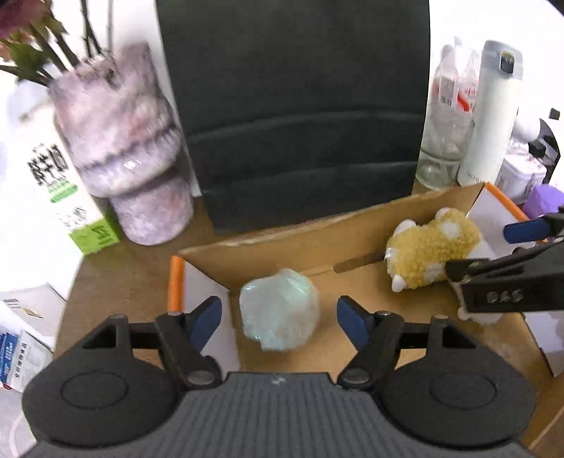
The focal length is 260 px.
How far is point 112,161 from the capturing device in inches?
8.47

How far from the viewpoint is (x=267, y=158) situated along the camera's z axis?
26.0 centimetres

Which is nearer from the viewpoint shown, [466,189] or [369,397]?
[369,397]

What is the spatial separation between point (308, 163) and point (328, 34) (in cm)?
13.6

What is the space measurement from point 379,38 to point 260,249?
0.223 m

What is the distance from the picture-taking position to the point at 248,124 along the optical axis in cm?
23.3

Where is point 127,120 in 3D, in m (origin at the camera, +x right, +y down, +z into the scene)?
(-0.144, -0.108, 0.201)

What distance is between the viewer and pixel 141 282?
27.3cm

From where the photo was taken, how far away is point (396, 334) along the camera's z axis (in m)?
0.081

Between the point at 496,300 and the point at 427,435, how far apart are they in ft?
0.471

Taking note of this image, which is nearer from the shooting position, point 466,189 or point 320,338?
point 320,338

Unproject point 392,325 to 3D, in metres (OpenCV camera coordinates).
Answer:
(0.042, 0.033, 0.087)

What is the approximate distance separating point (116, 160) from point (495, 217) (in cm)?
39.9

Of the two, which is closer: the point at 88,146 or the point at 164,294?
the point at 88,146

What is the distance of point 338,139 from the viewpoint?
252 millimetres

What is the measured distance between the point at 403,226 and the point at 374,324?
5.84 inches

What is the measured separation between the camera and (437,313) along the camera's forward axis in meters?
0.202

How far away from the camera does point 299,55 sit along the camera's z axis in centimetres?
19.2

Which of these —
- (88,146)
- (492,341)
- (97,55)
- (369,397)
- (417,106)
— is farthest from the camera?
(417,106)

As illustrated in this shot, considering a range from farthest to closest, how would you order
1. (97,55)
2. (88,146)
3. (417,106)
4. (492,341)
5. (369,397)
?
(417,106), (88,146), (492,341), (97,55), (369,397)

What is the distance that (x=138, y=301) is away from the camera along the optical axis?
0.255 m

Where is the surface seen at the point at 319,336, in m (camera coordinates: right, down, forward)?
(0.033, 0.085, 0.208)

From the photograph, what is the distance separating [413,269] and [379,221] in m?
0.054
